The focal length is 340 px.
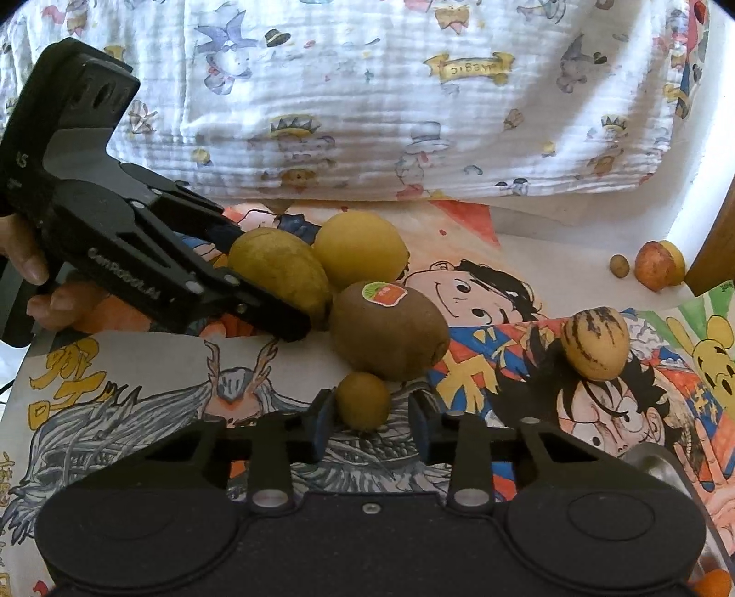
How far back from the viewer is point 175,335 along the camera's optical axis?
18.1cm

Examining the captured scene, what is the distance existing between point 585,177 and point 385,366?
0.974 ft

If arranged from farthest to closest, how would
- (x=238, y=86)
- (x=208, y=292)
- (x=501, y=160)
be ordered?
(x=501, y=160) > (x=238, y=86) > (x=208, y=292)

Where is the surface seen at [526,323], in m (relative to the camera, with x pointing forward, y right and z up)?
(0.245, 0.119, -0.005)

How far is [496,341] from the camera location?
225 mm

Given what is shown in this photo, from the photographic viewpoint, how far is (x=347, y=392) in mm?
157

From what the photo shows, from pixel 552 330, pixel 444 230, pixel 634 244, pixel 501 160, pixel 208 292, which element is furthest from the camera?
pixel 634 244

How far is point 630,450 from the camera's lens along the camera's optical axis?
0.16 meters

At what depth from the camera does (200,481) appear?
5.5 cm

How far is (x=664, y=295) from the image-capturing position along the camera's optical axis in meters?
0.34

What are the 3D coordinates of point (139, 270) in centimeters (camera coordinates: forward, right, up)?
(10.1, -8.2, 1.6)

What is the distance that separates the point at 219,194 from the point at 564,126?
32.4cm

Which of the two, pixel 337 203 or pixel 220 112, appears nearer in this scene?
pixel 220 112

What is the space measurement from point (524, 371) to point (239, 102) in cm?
27.7

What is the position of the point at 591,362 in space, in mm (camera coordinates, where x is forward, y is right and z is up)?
(192, 145, -30)

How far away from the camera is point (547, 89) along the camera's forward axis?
222mm

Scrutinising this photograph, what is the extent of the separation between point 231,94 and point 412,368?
226 millimetres

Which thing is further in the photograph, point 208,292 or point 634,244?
point 634,244

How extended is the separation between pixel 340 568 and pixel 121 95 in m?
0.23

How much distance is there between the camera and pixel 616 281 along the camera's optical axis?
33.6 centimetres

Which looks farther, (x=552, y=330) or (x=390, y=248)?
(x=552, y=330)

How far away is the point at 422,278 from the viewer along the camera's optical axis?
267 mm

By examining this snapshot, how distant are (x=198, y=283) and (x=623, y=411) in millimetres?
271
